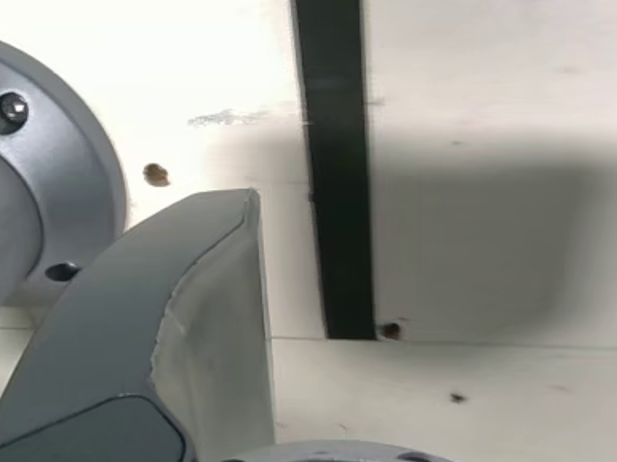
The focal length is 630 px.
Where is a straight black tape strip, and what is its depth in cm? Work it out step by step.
Location: (331, 109)
Endpoints: (303, 120), (367, 117)
Size in the image = sqrt((367 - 303)**2 + (120 - 117)**2) = 64 px
Real size ~ 1.9 cm
Distance = focal length * real size / size in the image = 630 * 1.9 / 64 = 18.7 cm
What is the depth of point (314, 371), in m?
0.25
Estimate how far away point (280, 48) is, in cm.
18.2
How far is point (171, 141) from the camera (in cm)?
20.6
